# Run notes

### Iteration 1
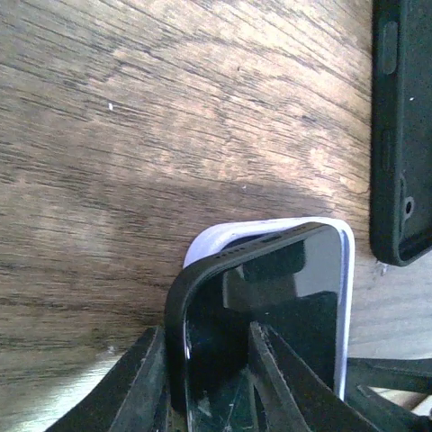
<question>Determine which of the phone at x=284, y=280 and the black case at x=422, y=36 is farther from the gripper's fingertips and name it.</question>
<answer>The black case.</answer>

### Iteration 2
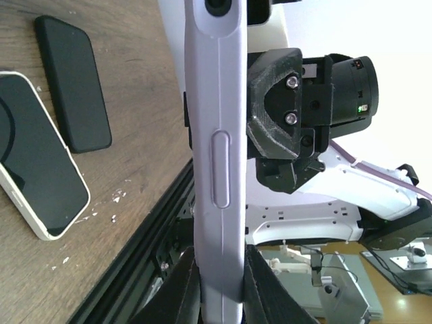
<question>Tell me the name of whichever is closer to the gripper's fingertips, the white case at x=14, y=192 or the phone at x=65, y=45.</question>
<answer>The white case.</answer>
